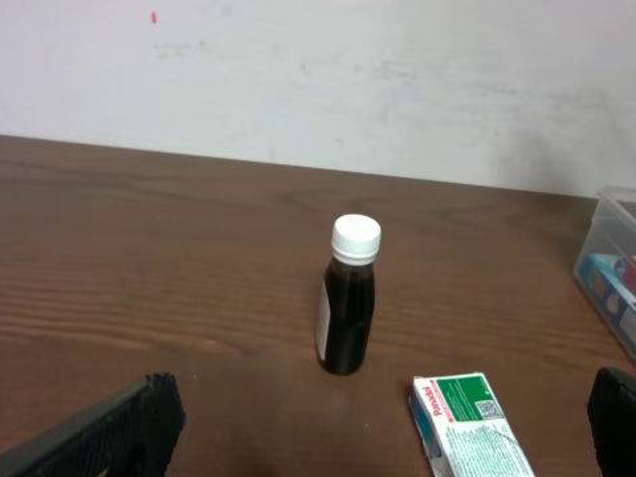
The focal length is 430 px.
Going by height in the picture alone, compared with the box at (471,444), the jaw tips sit higher.
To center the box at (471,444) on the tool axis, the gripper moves 55 millimeters to the right and 138 millimeters down.
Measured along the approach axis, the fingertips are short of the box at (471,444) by 96 millimeters.
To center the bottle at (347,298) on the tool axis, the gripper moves 16 millimeters to the left and 84 millimeters down.
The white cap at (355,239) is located 168 millimeters from the end effector's fingertips.
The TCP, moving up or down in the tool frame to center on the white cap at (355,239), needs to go 42 millimeters down.
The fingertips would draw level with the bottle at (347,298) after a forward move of 161 millimeters.
